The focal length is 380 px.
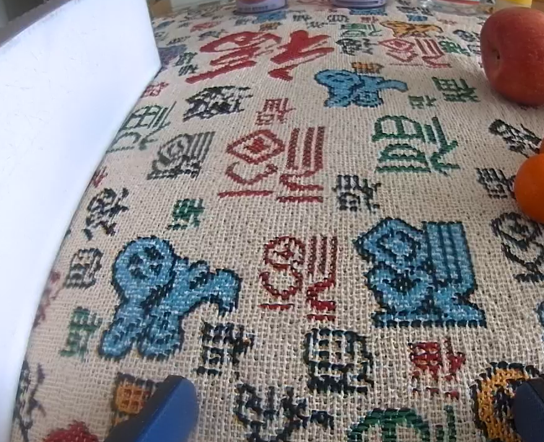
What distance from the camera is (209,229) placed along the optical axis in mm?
164

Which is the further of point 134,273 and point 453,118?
point 453,118

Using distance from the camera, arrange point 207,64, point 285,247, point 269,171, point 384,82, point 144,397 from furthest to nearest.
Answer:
point 207,64, point 384,82, point 269,171, point 285,247, point 144,397

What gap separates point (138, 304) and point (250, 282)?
1.84 inches

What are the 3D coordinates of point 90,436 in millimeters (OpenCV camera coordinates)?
(-68, 70, 108)

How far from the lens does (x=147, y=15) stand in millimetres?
284

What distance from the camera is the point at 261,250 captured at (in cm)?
15.1

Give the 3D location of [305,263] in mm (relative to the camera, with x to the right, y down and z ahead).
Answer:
(13, 16, 144)

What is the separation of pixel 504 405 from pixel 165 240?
14.7 centimetres

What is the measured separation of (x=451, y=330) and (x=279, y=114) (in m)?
0.161

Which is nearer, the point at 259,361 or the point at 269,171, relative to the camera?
the point at 259,361

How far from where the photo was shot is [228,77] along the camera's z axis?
0.907 ft

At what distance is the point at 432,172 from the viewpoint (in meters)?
0.170

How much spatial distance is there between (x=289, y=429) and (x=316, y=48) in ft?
0.937

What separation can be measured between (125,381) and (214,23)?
0.402 meters

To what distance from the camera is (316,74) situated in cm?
25.8

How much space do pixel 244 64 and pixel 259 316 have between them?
22.7 cm

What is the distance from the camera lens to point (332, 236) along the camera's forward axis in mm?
151

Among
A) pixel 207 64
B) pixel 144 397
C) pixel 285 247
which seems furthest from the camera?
pixel 207 64

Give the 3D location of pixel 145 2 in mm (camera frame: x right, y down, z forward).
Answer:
(-115, -185, 277)

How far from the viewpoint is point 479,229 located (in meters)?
0.141

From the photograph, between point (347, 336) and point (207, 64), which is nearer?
point (347, 336)

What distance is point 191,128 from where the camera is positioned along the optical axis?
0.751 feet
